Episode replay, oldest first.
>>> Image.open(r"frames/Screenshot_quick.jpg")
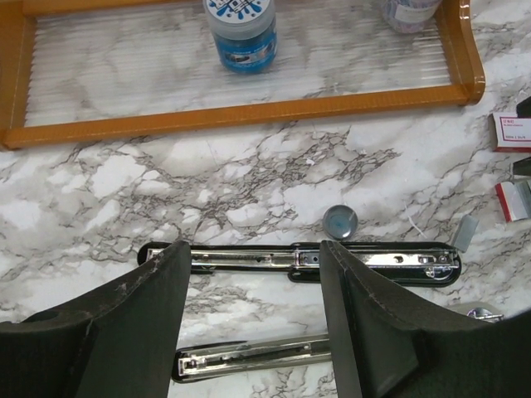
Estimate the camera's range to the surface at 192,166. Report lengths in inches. 14.7 inches
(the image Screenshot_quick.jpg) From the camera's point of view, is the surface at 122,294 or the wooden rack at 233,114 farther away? the wooden rack at 233,114
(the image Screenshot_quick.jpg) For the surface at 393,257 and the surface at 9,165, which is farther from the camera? the surface at 9,165
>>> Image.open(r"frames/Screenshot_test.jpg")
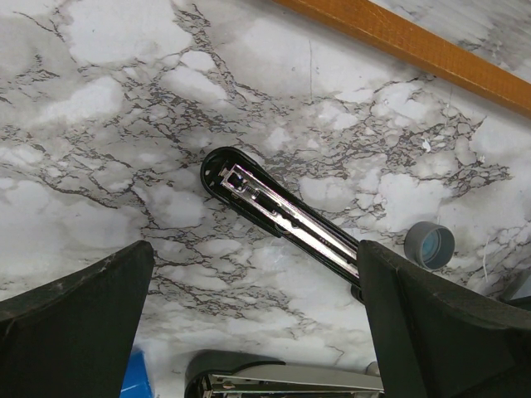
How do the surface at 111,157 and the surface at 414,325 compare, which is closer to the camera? the surface at 414,325
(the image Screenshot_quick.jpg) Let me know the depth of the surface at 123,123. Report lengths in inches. 14.5 inches
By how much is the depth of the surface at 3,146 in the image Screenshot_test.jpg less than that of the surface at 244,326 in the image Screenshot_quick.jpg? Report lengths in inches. 6.0 inches
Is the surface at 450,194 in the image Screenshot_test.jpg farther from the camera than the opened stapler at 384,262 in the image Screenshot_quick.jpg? no
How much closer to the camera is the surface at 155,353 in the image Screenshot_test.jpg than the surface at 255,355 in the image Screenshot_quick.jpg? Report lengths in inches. 3.2 inches
